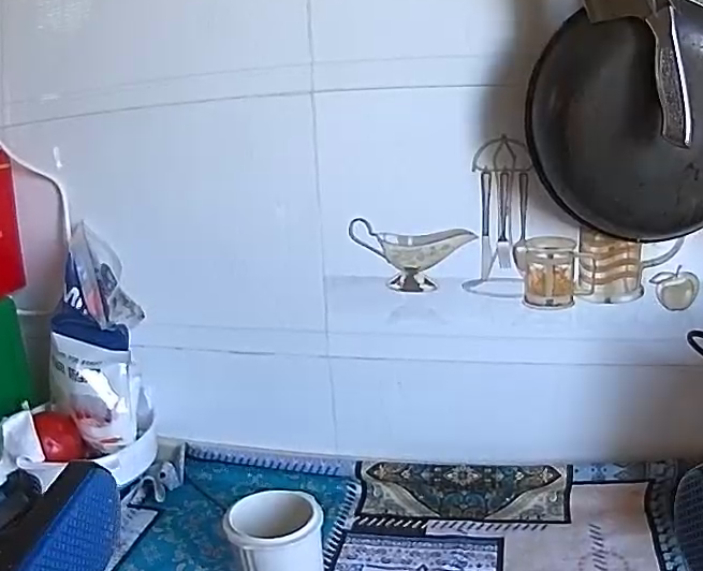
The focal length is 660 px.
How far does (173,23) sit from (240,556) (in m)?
0.573

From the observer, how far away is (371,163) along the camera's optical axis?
2.265ft

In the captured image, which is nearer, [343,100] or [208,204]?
[343,100]

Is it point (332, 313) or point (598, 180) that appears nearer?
point (598, 180)

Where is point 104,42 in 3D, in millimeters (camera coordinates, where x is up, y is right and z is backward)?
(292, -302, -726)

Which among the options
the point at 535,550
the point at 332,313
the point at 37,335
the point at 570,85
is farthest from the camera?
the point at 37,335

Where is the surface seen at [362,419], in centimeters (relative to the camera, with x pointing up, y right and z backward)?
(-15.8, 1.2, -77.7)

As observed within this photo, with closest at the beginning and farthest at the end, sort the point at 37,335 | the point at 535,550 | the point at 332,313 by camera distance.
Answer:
the point at 535,550 → the point at 332,313 → the point at 37,335

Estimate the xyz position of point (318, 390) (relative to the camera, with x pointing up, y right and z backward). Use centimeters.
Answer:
(-12.4, -4.0, -77.9)

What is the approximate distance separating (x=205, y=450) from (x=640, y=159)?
24.44 inches

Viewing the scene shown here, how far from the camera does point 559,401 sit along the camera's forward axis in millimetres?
711

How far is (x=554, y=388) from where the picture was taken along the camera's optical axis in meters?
0.708

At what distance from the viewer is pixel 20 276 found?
83.1cm

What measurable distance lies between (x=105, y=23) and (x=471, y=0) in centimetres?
43.1

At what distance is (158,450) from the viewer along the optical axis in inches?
33.13

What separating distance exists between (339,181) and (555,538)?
45.6cm

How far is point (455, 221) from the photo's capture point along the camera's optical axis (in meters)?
0.686

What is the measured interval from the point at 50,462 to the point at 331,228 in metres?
0.413

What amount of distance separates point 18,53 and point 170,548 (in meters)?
0.647

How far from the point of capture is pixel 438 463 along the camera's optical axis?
0.748 m

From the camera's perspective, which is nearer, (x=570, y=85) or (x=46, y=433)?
(x=570, y=85)

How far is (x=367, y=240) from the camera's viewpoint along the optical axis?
0.715 metres

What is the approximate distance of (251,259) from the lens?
2.477ft
